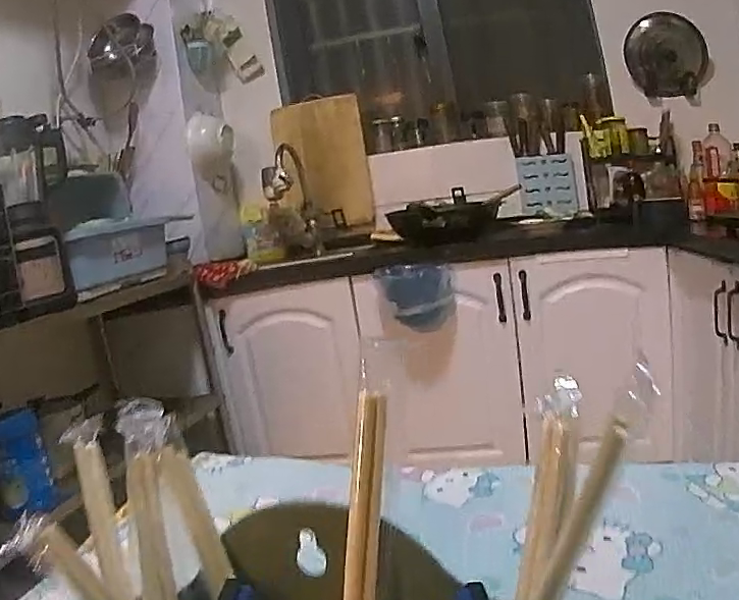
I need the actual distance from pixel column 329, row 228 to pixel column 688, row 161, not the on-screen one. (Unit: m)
That's roughly 1.224 meters.
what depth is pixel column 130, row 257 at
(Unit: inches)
59.6 inches, roughly.
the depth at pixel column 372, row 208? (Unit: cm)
It's 213.6 centimeters away.
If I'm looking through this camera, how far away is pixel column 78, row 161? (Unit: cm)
175.4 centimeters, roughly.
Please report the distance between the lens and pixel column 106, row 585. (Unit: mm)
Estimated at 161 millimeters.
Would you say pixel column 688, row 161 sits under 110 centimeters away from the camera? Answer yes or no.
No
